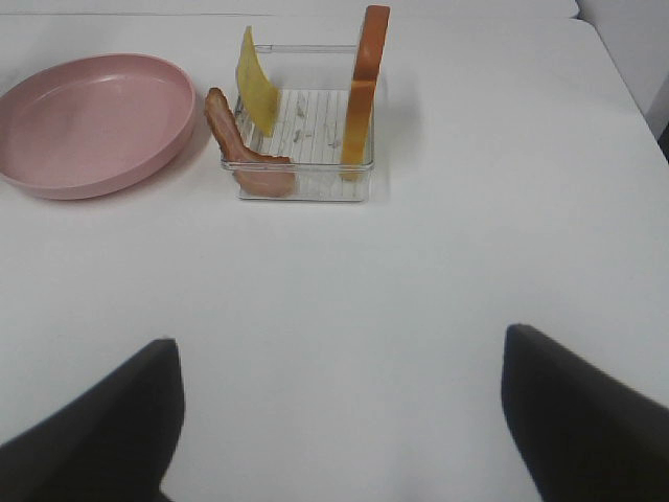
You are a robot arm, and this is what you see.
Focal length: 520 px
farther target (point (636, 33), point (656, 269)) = point (636, 33)
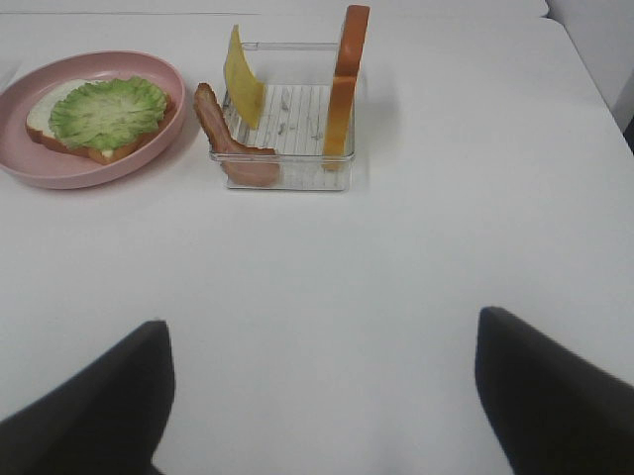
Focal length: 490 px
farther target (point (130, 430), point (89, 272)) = point (89, 272)
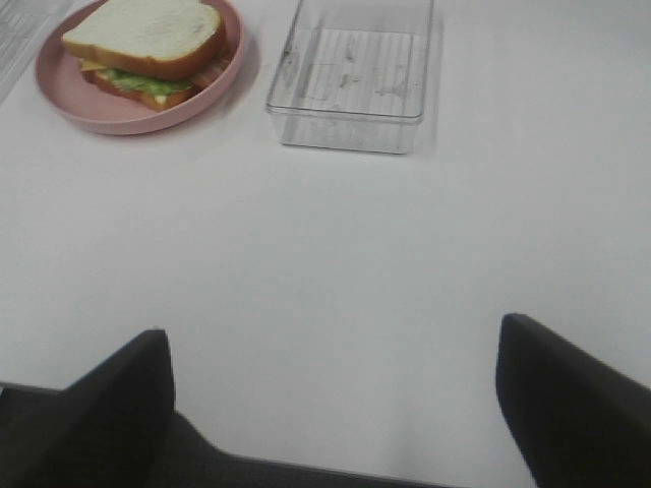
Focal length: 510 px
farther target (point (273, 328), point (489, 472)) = point (273, 328)
